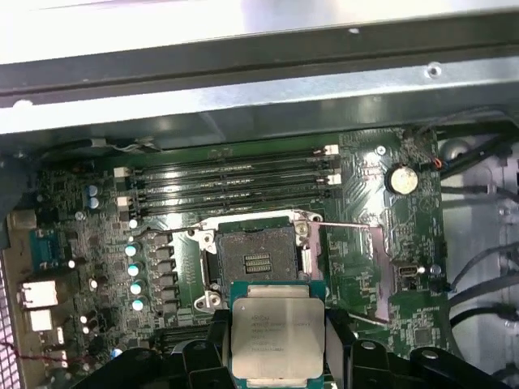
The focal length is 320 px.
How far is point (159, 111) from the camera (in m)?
0.090
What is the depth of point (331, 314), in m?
0.144
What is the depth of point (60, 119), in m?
0.090
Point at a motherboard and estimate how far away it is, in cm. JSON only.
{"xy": [143, 238], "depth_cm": 24.3}
